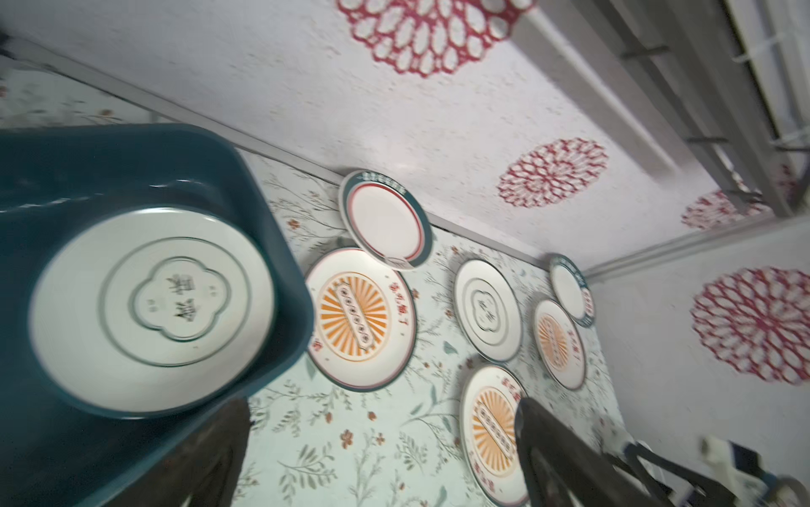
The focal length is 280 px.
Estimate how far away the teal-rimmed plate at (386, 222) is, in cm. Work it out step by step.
True size ~ 17.6 cm
Edges: (348, 175), (421, 264)
Size in the image = sqrt((421 - 348)**2 + (264 - 175)**2) = 115 px
Depth = focal length * true size / size in the image = 280 * 17.6 / 115 = 42.9 cm
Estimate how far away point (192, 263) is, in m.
0.285
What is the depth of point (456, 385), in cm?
43.8
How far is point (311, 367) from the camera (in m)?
0.332
